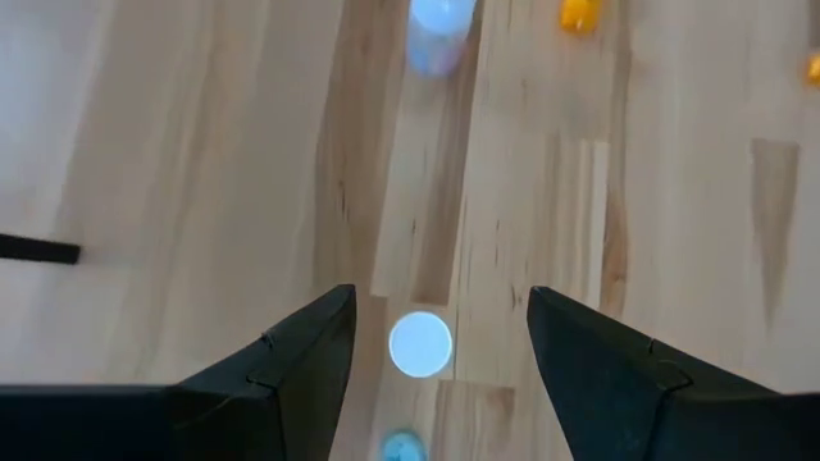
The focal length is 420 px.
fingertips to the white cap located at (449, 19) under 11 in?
yep
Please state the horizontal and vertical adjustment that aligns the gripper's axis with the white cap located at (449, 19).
right: 0.3 in, up: 3.4 in
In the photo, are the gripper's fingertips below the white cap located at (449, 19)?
yep
